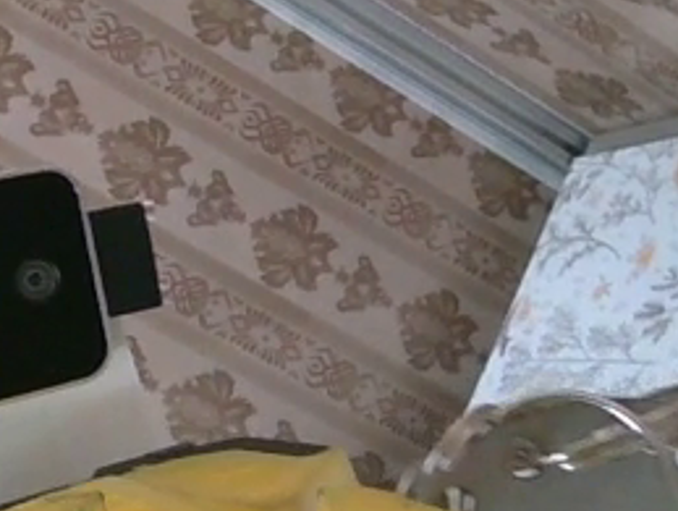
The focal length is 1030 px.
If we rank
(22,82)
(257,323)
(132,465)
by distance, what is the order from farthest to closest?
(257,323), (22,82), (132,465)

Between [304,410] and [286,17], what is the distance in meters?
0.30

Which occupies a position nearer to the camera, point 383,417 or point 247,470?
point 247,470

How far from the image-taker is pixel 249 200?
0.79m

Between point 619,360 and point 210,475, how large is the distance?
1.762ft

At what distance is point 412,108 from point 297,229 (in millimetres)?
141

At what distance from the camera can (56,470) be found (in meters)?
0.19

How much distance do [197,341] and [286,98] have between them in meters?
0.20

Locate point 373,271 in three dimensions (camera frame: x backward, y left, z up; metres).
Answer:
(-0.826, -0.025, -0.011)

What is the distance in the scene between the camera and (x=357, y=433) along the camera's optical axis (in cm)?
81.6

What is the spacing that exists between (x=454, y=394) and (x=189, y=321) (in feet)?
0.74

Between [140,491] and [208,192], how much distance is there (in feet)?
2.10

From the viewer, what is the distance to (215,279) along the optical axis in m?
0.78

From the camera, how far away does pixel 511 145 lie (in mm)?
859

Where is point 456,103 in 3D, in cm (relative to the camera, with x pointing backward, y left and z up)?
(-84.1, -9.3, 12.4)

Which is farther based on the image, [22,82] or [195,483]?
[22,82]

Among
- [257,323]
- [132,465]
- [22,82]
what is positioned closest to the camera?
[132,465]

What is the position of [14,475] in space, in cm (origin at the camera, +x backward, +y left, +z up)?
(-18.6, 6.0, -4.0)

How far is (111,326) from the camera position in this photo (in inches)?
7.87

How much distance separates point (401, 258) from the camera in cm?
83.6

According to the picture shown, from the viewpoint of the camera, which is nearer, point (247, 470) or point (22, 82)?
point (247, 470)

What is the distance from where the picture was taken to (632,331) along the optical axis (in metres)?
0.66

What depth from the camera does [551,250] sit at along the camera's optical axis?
0.79 m
